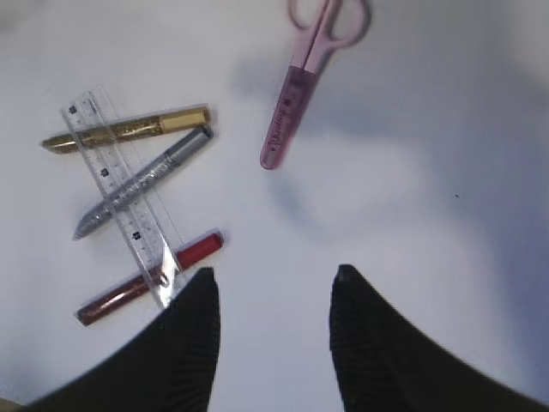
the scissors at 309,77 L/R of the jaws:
Right
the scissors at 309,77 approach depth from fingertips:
7.0 in
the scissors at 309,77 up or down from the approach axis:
Up
